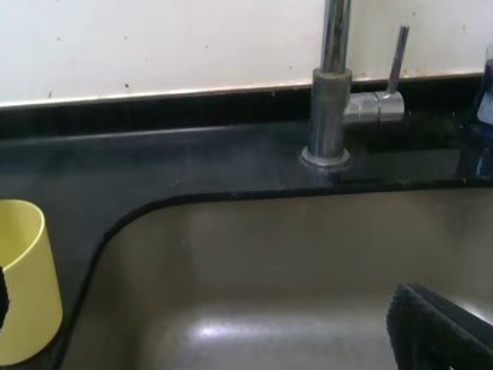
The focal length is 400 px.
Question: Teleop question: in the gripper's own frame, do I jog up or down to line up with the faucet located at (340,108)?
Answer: down

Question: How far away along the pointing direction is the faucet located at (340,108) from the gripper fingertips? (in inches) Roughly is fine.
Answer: roughly 12 inches

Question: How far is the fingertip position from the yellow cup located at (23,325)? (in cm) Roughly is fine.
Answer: roughly 18 centimeters

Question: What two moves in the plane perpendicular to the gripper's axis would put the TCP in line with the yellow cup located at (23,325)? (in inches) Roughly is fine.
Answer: 4 inches left / 5 inches down

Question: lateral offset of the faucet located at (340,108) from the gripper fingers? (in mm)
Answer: 133 millimeters right

